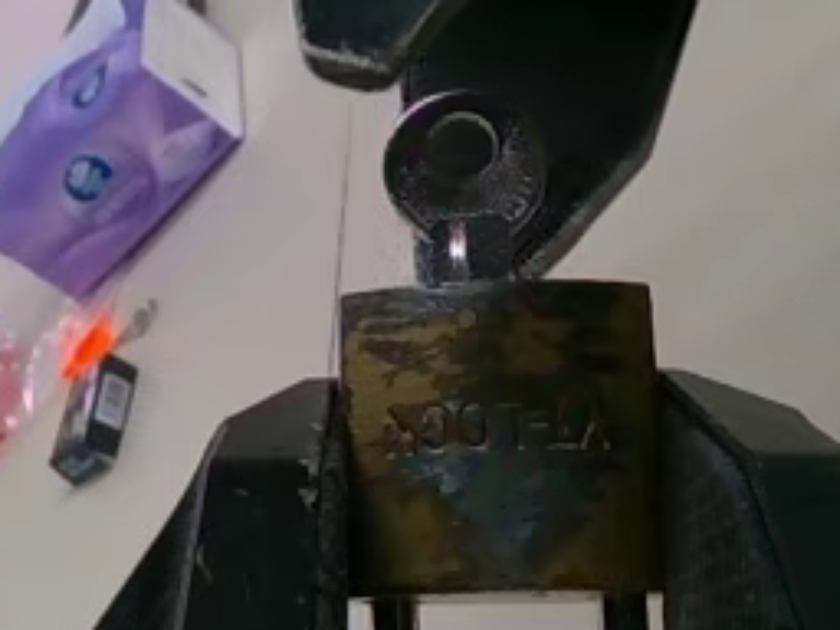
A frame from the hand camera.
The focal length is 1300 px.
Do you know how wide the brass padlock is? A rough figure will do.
22 millimetres
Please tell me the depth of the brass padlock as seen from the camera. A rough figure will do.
95 millimetres
